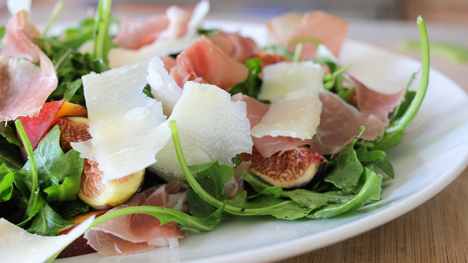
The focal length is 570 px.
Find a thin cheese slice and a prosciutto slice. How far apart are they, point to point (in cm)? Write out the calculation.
Thin cheese slice: at (122, 121), depth ≈ 24.8 cm
Prosciutto slice: at (140, 224), depth ≈ 24.6 cm
Difference across the image ≈ 4.5 cm
Depth difference = 24.8 − 24.6 = 0.2 cm
Straight-line distance = √(difference across the image² + depth difference²) = √(4.5² + 0.2²) = 4.5 cm
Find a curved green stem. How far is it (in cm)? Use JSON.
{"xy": [422, 83], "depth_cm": 28.4}
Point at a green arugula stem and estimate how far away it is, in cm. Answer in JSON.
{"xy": [202, 191], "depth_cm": 24.9}
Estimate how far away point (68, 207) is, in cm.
25.5
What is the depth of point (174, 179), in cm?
26.3
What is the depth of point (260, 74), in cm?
34.1
